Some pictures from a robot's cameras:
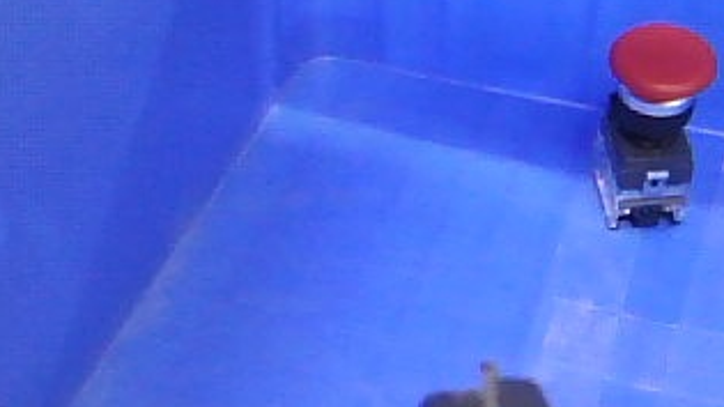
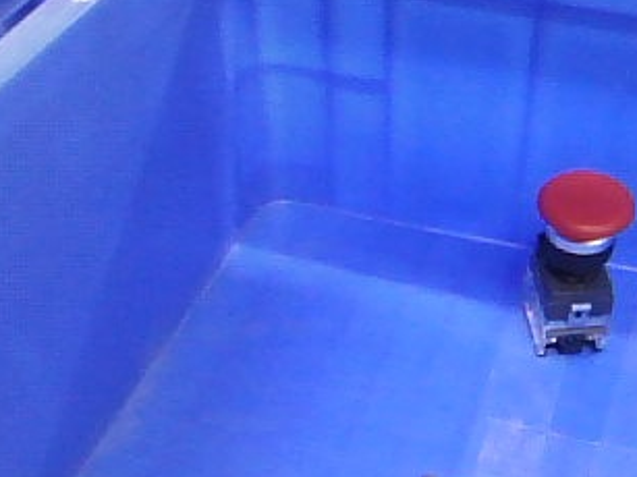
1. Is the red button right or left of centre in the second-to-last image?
right
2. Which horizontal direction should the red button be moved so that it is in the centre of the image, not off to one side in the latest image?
left
